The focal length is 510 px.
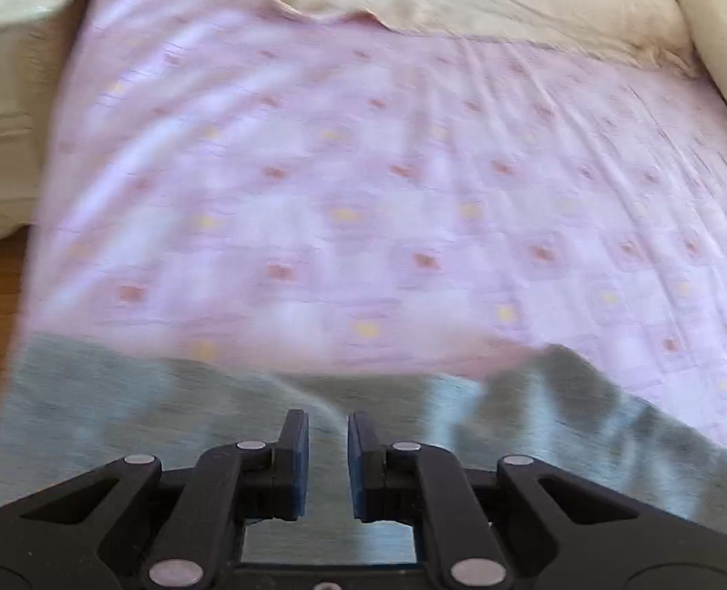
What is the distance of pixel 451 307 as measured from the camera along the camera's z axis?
0.958ft

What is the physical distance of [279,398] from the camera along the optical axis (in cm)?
21.5

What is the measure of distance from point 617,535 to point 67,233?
0.319m

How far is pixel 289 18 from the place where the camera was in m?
0.459

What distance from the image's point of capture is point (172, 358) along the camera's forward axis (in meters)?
0.223

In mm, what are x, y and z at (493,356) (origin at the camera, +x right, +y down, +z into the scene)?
(73, 34, 279)

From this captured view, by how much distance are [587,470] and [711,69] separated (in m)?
0.724

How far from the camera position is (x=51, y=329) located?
24.6 centimetres

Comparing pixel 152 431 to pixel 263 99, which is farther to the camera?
pixel 263 99

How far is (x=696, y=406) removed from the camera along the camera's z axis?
0.288m

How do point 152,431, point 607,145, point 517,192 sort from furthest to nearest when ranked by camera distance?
point 607,145
point 517,192
point 152,431

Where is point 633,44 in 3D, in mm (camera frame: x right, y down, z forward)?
(405, -369, 618)

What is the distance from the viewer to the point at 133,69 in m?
0.370

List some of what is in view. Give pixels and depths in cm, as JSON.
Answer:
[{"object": "grey pants", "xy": [132, 405], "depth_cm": 20.1}, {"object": "bed", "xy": [394, 185], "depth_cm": 34.0}]

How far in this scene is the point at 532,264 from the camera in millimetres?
324

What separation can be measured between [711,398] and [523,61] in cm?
39.4

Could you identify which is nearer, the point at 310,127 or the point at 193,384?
the point at 193,384

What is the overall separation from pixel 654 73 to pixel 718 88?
0.175 m
